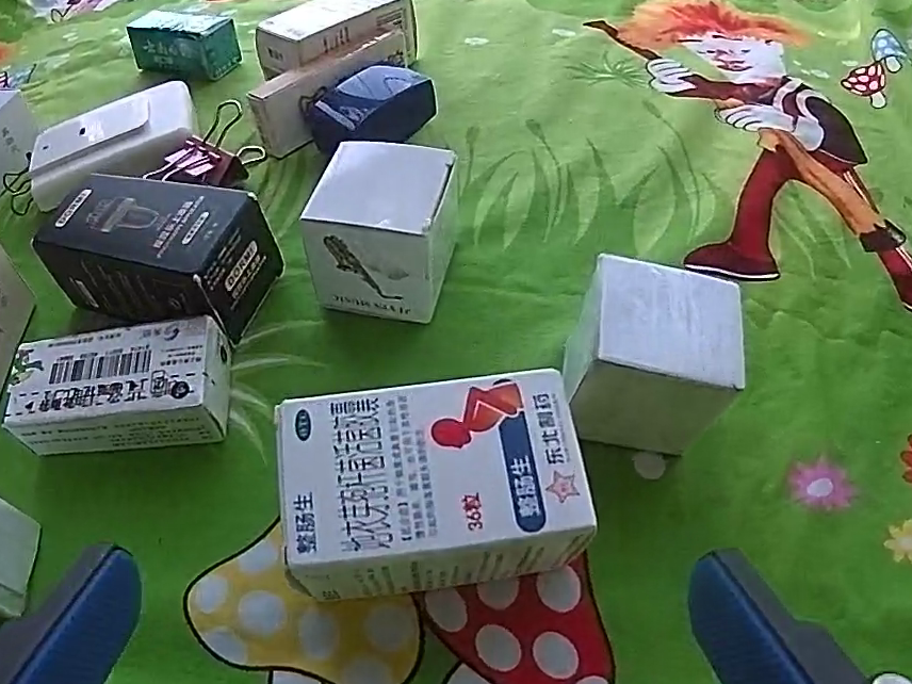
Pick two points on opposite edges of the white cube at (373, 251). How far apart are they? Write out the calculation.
Real size ~ 5.7 cm
Edges: (365, 315), (388, 143)
Size in pixels = sqrt((388 - 365)**2 + (315 - 143)**2) = 174 px
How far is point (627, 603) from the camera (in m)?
0.158
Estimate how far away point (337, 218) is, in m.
0.190
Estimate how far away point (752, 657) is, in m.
0.081
